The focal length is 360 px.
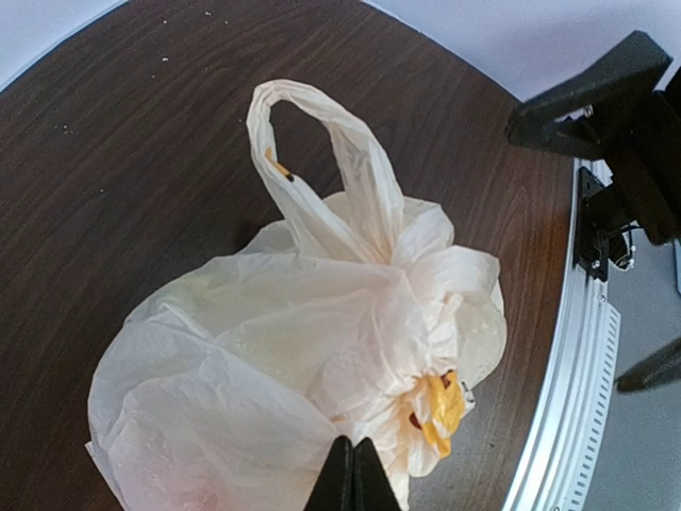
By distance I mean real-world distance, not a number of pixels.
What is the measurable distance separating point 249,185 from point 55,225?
0.592 ft

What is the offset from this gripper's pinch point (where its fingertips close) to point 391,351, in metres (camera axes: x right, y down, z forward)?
(0.010, -0.029, 0.003)

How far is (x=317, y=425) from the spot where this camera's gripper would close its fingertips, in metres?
0.013

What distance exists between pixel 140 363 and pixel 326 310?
0.300 ft

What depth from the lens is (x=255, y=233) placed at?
0.948ft

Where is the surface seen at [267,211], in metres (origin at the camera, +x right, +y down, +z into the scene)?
(-0.070, -0.047, 0.299)

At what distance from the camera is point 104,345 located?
0.221 m

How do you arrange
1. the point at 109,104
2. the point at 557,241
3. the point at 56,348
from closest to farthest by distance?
the point at 56,348 < the point at 109,104 < the point at 557,241

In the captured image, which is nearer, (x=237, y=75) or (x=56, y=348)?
(x=56, y=348)

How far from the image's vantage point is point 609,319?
39.0cm

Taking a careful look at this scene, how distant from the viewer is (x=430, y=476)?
0.260 m

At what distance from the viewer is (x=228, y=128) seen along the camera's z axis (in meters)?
0.317

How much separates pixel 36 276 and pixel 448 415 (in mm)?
312

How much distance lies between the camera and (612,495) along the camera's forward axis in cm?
30.1

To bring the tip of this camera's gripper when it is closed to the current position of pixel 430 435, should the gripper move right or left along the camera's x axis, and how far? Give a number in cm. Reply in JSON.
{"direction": "right", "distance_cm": 2.2}

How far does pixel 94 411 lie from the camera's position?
0.467ft

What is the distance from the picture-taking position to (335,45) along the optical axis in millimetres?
411

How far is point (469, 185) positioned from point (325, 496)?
0.379m

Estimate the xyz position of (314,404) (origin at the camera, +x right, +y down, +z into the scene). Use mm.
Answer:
(-11, 42, 103)

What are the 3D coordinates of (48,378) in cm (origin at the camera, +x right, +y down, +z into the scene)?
(-22.8, 8.5, 19.6)

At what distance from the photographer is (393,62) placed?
0.431 m

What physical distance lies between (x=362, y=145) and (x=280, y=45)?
0.333 meters

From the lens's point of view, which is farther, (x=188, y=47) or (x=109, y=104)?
(x=188, y=47)

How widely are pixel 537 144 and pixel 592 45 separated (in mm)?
536

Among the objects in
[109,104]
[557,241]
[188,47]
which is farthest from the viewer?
[557,241]

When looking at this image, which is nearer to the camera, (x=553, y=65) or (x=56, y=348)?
(x=56, y=348)

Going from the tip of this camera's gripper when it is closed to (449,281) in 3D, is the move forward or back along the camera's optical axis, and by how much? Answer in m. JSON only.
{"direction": "forward", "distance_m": 0.021}
